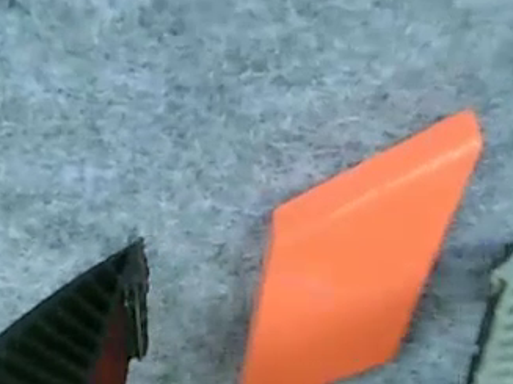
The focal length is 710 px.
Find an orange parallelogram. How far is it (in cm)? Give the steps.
Position in the image: (356, 243)
Endpoints: (272, 226), (421, 287)
Span in pixels = sqrt((421 - 272)**2 + (287 - 226)**2) = 161 px
True span ~ 2.7 cm
Depth = focal length * true span / span in pixels = 710 * 2.7 / 161 = 11.9 cm
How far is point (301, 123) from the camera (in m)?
0.111
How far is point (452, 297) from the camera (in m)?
0.126
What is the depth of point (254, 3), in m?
0.102
